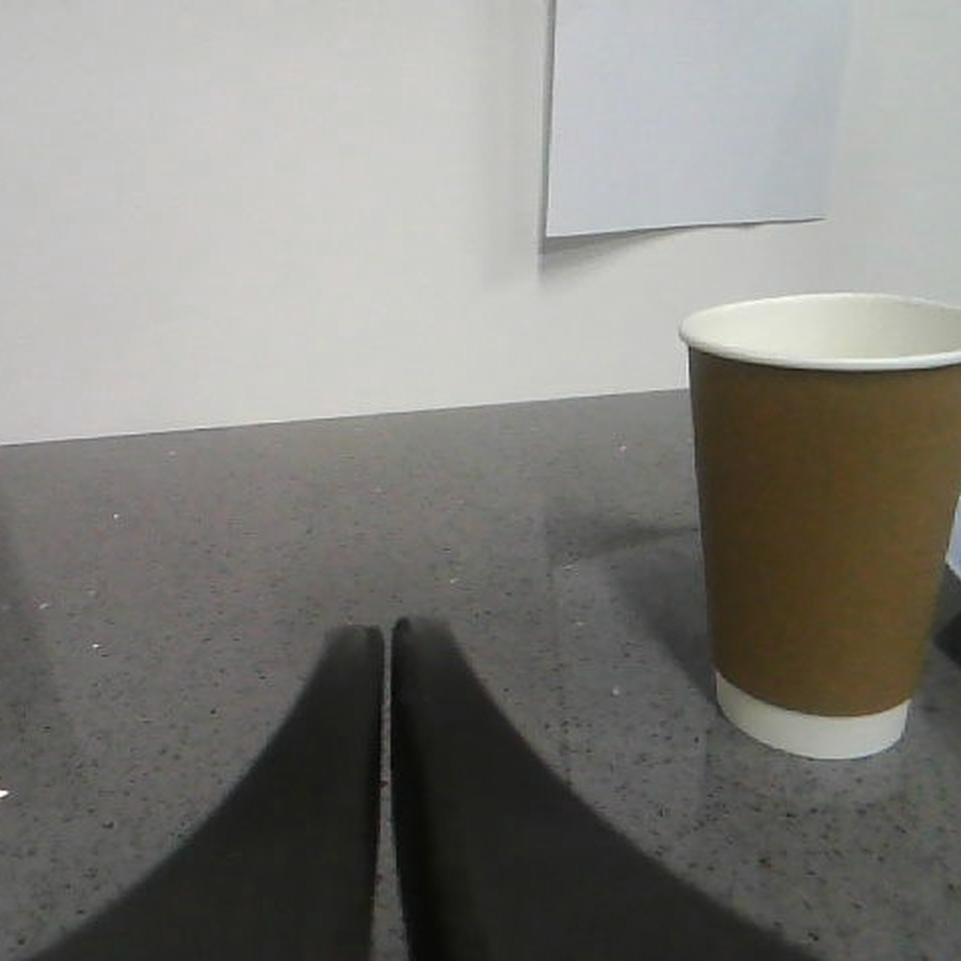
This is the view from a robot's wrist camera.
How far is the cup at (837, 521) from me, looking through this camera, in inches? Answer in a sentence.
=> The cup at (837, 521) appears at a camera distance of 11.1 inches.
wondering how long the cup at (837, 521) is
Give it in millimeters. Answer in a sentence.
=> In real life, the cup at (837, 521) is about 152 millimeters long.
